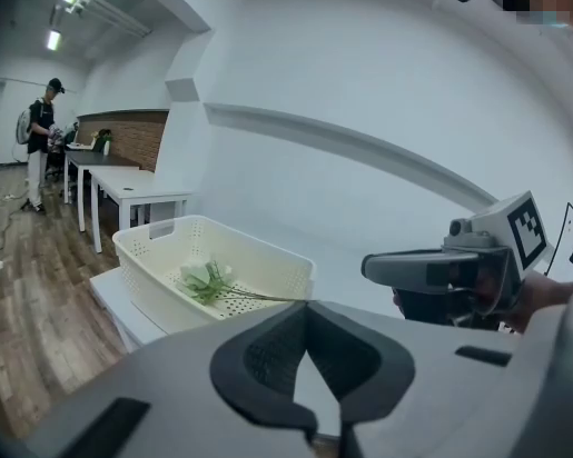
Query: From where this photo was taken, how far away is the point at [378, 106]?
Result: 0.817 m.
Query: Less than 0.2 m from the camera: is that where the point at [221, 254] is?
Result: No.
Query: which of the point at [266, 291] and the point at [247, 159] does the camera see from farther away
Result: The point at [247, 159].
